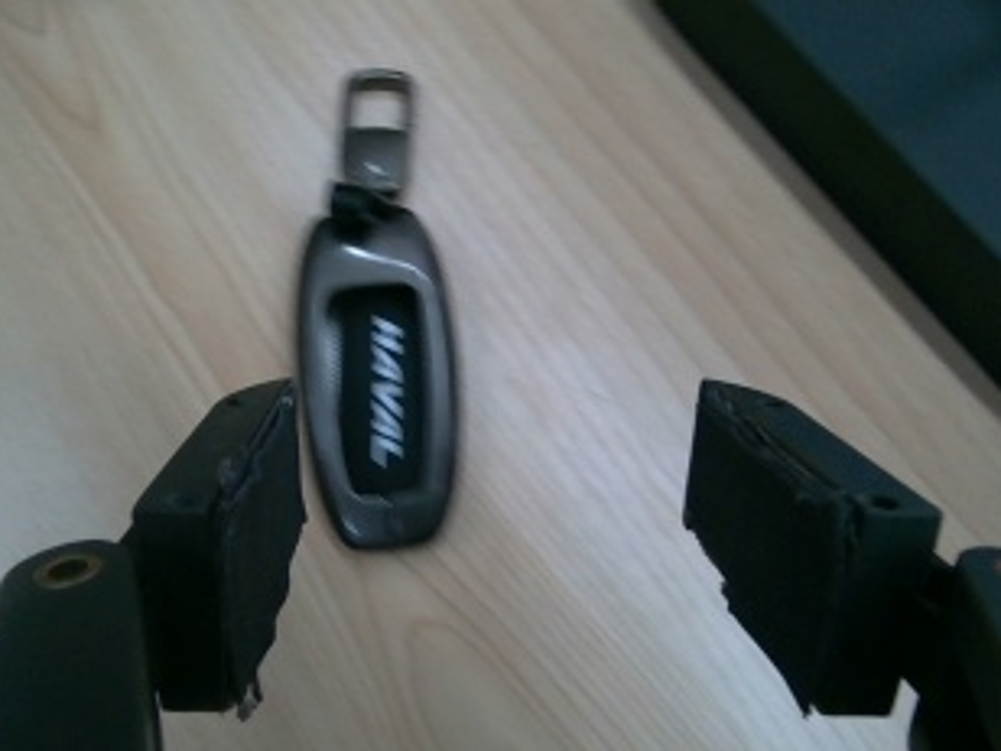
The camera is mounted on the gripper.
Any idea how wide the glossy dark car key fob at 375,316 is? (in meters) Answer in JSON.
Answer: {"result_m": 0.039}
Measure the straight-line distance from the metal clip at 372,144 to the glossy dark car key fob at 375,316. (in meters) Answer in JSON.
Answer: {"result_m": 0.057}
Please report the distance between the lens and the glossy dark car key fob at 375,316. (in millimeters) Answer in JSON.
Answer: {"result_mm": 186}
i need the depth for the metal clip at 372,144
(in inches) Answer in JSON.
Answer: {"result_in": 8.2}
